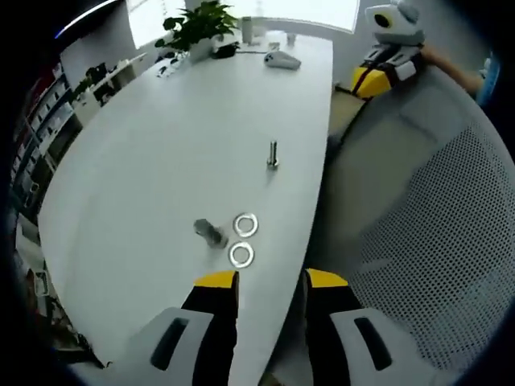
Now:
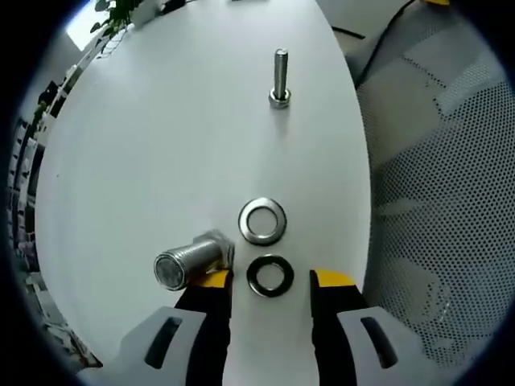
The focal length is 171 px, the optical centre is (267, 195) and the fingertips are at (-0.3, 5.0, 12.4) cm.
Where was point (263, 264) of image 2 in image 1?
[239, 247]
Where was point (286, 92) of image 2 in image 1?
[276, 161]
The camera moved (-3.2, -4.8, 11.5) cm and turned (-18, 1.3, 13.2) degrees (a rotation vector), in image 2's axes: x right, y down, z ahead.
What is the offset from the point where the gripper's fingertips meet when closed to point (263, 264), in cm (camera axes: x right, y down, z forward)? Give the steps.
In image 1: (239, 247)
Lens distortion: small
Corrected for the turn = (239, 247) rotated by (18, -1.3, -13.2) degrees = (242, 197)
Disparity in y = 197 - 264 = -67 px
Pixels from centre = 197 - 195 = 2 px
Depth = (focal length * move down - pixels from centre * move ahead) / disparity = (171 * (-4.8) - 2 * 11.5) / (-67) = (-820.8 - 23) / (-67) = -843.8 / (-67) = 12.6 cm
Right of the camera ≈ -0.3 cm
Down from the camera ≈ 5.3 cm
Offset = (right, down, depth) - fingertips = (-0.3, 5.3, 12.6) - (-0.3, 5.0, 12.4) = (0.0, 0.3, 0.2) cm
Between the fingers? yes
